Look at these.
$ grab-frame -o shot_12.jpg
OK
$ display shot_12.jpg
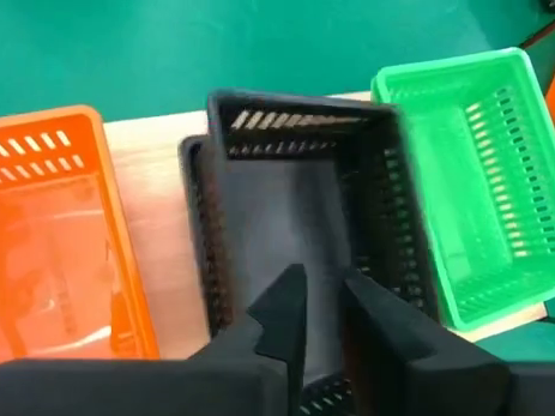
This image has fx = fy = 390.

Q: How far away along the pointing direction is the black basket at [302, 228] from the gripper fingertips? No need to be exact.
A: 14 cm.
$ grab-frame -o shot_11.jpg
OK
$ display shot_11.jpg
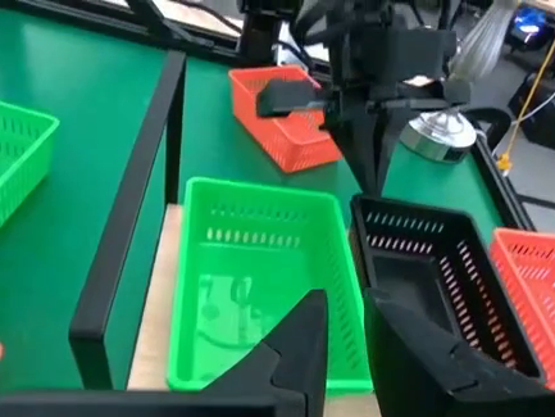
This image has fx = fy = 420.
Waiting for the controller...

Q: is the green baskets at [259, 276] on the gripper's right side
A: No.
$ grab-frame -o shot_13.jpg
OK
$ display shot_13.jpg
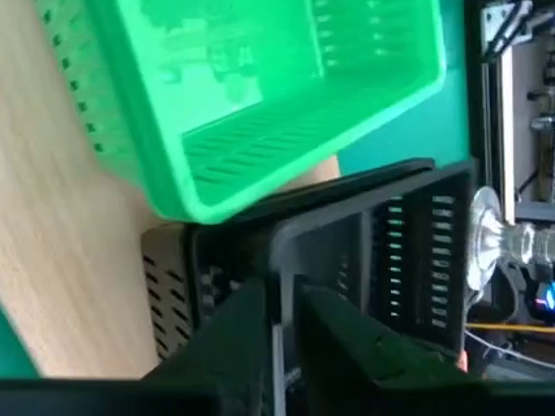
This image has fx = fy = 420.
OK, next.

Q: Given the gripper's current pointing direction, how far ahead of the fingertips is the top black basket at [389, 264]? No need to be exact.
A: 12 cm.
